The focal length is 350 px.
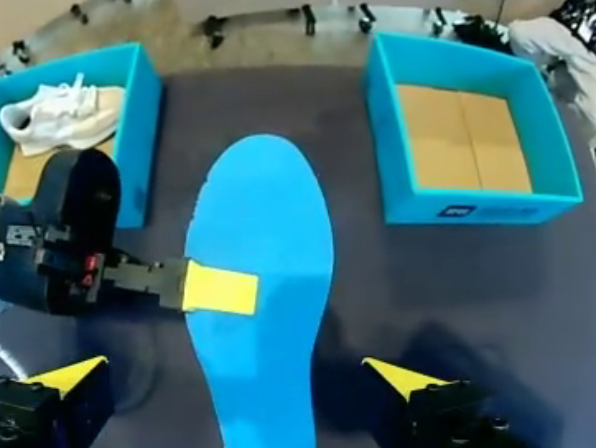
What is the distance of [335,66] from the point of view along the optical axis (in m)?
0.67

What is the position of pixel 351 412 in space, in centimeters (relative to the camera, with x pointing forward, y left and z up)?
(48.7, -9.5, -29.3)

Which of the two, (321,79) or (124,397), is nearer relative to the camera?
(124,397)

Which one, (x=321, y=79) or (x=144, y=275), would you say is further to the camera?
(x=321, y=79)

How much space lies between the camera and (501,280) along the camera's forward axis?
22.17 inches

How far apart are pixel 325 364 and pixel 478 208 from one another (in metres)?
0.34

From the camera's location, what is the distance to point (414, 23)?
182.4 cm

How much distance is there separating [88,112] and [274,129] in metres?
0.35

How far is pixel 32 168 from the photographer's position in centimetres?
55.9

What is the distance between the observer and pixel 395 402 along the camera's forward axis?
8.7 centimetres

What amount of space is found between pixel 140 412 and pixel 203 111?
55.3cm

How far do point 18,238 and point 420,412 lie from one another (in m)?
0.22

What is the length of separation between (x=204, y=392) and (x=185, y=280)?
1.305 feet

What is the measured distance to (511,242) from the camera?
58.5 cm

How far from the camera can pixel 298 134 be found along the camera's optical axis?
0.61 metres

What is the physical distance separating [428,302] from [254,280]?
1.457 ft

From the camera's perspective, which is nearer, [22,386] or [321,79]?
[22,386]

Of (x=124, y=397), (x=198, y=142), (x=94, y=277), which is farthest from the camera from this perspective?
(x=198, y=142)

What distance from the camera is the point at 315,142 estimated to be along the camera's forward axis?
0.61 metres

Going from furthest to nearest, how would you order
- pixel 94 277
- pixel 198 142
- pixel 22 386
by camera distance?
pixel 198 142 > pixel 94 277 > pixel 22 386

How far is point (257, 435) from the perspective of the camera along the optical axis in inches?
7.43

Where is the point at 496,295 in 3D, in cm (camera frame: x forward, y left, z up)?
(55.5, -37.1, -12.3)

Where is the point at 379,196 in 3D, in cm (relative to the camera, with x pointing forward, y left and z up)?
(59.0, -14.2, 4.7)
